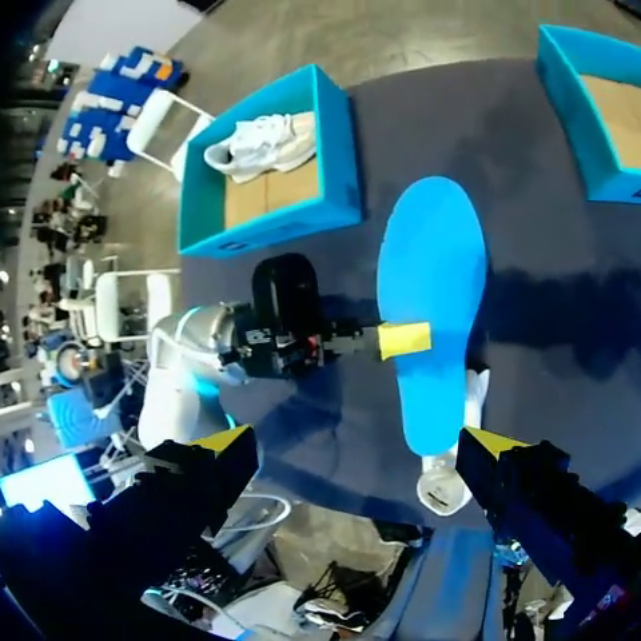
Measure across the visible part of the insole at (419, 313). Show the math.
Actual size ≈ 7.5 cm
Edge pixels: (379, 307), (471, 322)
Apparent size = √((471 − 379)² + (322 − 307)²) = 93 px
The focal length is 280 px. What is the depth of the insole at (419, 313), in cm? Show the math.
Depth = focal length × actual size ÷ apparent size = 280 × 7.5 ÷ 93 = 22.6 cm
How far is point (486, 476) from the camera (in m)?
0.085
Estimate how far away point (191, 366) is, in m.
0.276
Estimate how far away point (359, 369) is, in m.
0.519
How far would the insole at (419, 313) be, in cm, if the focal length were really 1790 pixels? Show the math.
Depth = focal length × actual size ÷ apparent size = 1790 × 7.5 ÷ 93 = 144.4 cm
